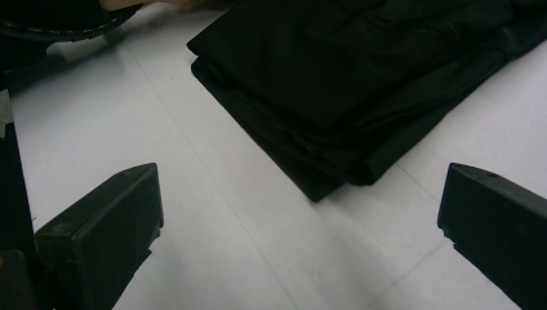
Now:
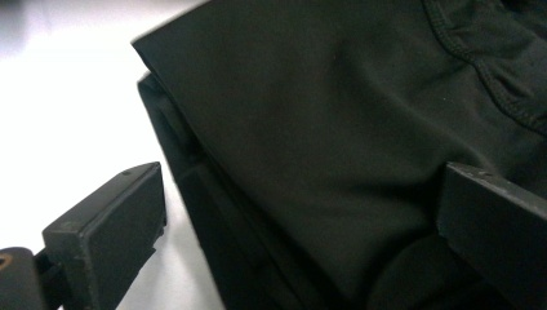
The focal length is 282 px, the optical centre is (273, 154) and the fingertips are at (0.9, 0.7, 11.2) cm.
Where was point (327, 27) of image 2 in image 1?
[283, 15]
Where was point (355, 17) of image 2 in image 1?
[297, 7]
